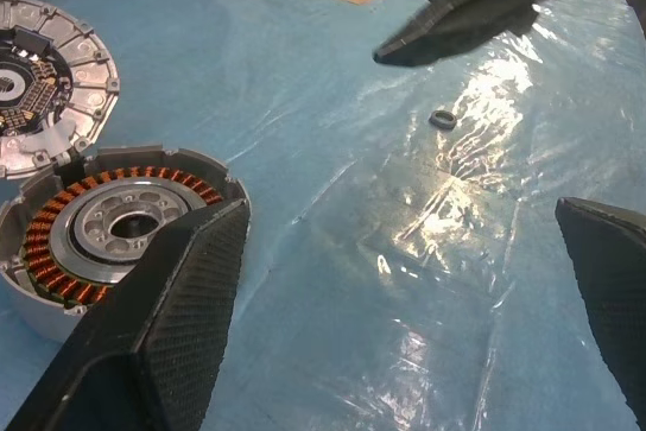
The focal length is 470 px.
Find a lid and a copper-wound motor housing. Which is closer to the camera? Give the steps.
Lid: pixel (44, 81), depth ≈ 21.3 cm
Copper-wound motor housing: pixel (81, 223), depth ≈ 17.9 cm
Comparison: 17.9 < 21.3
Closer: copper-wound motor housing
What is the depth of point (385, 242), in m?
0.258
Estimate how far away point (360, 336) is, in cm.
21.0
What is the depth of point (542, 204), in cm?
31.3
